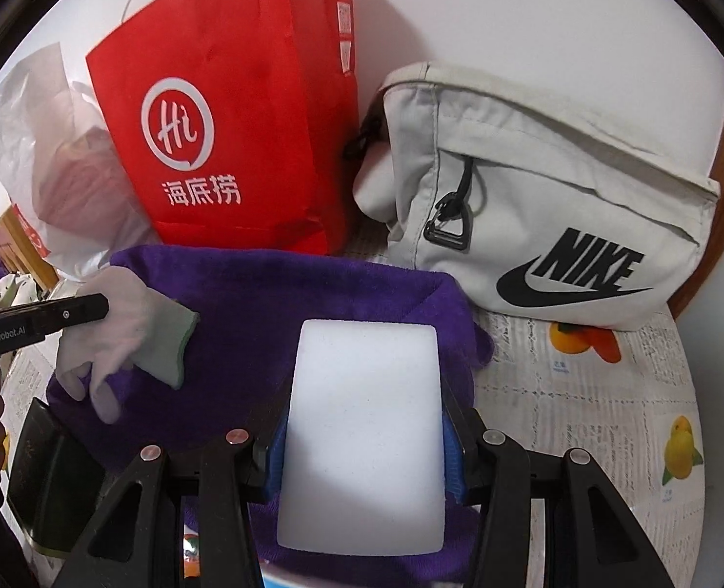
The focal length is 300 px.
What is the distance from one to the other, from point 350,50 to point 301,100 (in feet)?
0.312

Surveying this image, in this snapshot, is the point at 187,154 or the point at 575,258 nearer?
the point at 575,258

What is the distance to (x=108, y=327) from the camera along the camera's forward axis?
151 millimetres

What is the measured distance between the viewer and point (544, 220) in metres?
0.164

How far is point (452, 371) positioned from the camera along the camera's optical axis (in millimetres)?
164

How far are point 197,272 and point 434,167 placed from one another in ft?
0.754

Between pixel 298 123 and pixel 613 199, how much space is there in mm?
219

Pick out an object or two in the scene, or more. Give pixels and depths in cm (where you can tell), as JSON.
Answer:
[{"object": "glove", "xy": [115, 322], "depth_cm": 15.6}, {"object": "green packet", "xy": [164, 346], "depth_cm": 19.5}, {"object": "red paper bag", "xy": [243, 116], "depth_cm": 16.7}, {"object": "purple towel", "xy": [287, 288], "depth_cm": 25.1}, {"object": "white foam block", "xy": [364, 410], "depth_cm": 9.2}, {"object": "white plastic bag", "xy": [62, 180]}]

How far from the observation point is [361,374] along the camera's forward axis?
10.0 centimetres

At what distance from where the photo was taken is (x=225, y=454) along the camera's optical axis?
6.5cm

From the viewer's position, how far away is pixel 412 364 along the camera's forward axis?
0.102 m

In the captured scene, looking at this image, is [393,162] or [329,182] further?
[329,182]

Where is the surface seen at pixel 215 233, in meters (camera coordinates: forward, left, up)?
(0.258, 0.139, 0.058)

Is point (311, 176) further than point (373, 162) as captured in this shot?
No

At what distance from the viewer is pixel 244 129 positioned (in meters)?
0.175

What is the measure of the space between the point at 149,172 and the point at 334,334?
0.259 metres

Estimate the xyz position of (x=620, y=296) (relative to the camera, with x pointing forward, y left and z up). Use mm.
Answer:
(175, -206, 0)

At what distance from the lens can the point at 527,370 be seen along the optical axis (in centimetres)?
20.2
